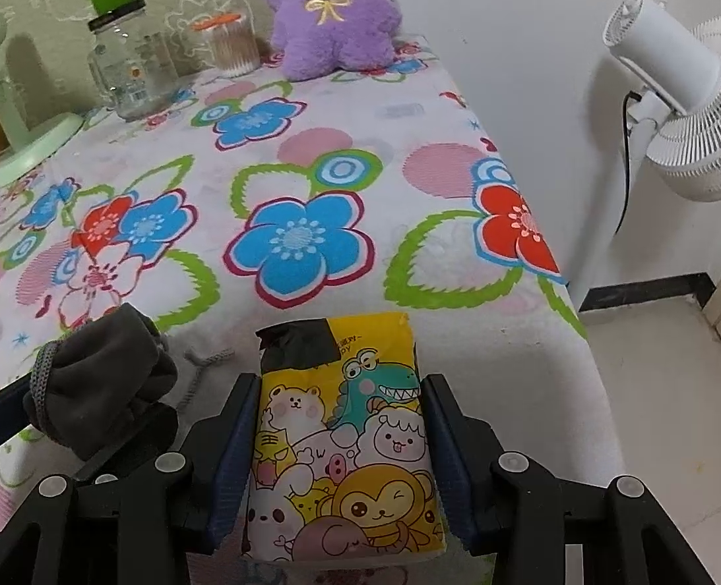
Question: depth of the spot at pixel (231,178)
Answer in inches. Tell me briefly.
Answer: Roughly 10.3 inches from the viewpoint.

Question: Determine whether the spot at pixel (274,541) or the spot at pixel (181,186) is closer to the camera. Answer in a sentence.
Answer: I'd say the spot at pixel (274,541).

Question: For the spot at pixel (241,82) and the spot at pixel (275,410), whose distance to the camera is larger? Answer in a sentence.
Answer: That's the spot at pixel (241,82).

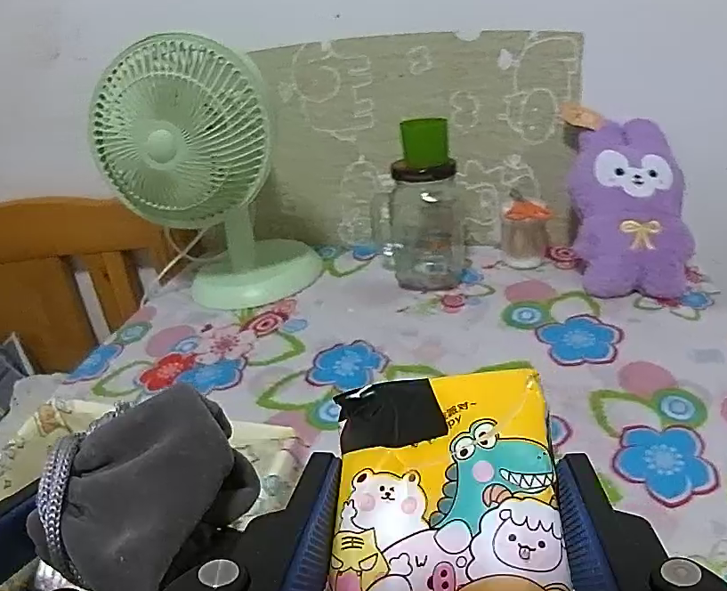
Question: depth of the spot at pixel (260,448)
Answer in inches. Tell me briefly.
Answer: Roughly 11.2 inches from the viewpoint.

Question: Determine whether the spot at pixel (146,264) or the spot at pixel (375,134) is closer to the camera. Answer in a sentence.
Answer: I'd say the spot at pixel (375,134).

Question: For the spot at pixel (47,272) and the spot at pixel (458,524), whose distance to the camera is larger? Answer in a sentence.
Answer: That's the spot at pixel (47,272).

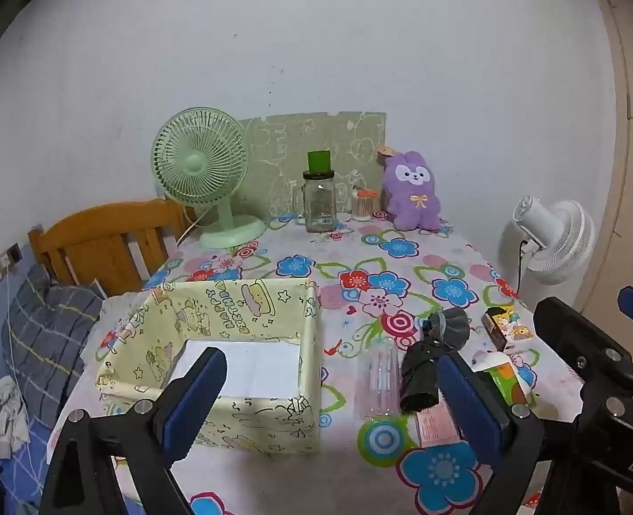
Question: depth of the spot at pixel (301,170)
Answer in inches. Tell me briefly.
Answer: Roughly 28.2 inches from the viewpoint.

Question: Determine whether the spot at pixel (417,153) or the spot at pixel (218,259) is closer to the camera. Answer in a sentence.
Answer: I'd say the spot at pixel (218,259).

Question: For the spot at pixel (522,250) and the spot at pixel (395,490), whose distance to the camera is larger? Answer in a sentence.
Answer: That's the spot at pixel (522,250).

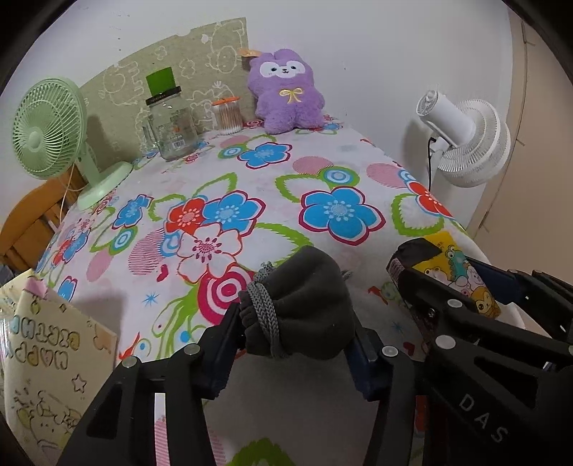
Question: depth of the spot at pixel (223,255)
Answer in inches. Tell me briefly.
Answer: Roughly 7.2 inches from the viewpoint.

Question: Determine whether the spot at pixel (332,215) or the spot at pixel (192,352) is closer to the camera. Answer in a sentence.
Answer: I'd say the spot at pixel (192,352).

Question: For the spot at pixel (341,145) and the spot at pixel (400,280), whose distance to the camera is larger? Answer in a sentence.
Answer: That's the spot at pixel (341,145).

